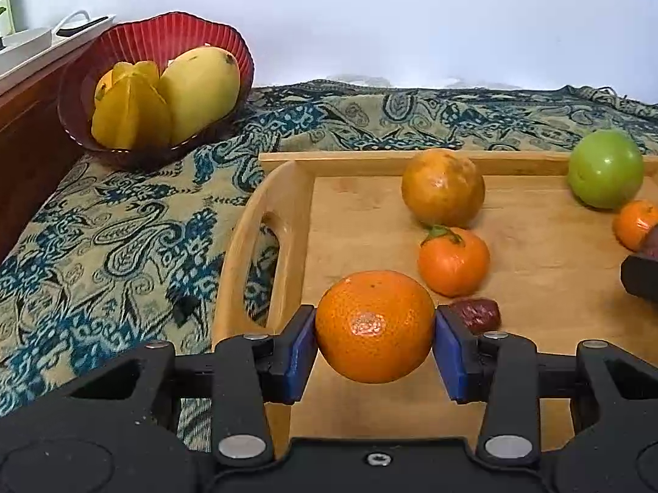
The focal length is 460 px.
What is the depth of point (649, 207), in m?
0.27
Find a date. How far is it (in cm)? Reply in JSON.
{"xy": [476, 313], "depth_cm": 21.8}
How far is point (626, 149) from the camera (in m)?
0.29
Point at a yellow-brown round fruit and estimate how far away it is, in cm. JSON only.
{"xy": [443, 187], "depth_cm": 27.0}
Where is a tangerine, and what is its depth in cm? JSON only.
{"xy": [454, 262], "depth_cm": 23.7}
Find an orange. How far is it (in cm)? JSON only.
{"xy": [374, 325], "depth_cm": 13.1}
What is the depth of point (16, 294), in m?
0.26
